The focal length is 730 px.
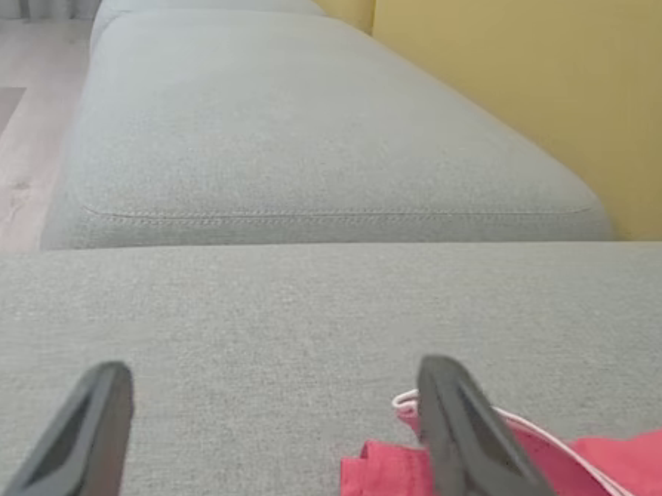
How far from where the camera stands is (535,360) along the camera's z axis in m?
0.37

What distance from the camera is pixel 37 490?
0.07 meters

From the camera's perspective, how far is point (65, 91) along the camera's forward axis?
2.33 metres

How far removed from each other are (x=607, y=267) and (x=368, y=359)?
220 mm

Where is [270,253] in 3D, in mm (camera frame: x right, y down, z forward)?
(-41, 4, 483)

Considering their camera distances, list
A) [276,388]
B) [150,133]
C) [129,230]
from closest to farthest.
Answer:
[276,388] → [129,230] → [150,133]

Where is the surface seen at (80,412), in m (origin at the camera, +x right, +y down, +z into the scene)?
(-0.033, 0.021, 0.090)

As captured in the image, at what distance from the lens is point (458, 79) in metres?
1.23

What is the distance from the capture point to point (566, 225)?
0.73 metres

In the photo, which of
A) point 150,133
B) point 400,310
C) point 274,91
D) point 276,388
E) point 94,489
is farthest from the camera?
point 274,91

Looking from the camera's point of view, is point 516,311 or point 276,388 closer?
point 276,388

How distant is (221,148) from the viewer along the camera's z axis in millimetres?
723

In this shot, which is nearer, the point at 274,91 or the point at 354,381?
the point at 354,381

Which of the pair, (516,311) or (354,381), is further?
(516,311)

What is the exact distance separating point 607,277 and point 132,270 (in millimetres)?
300

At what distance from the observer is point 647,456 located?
26.5 cm

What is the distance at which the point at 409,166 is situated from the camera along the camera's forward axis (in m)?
0.73

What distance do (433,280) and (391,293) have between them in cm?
3.5

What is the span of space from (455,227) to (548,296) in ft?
0.85

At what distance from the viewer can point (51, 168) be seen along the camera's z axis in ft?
5.54

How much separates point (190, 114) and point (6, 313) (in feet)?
1.50

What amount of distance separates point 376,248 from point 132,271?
0.551 feet

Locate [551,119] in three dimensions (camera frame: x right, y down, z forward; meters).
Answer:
(0.274, -0.159, 0.950)
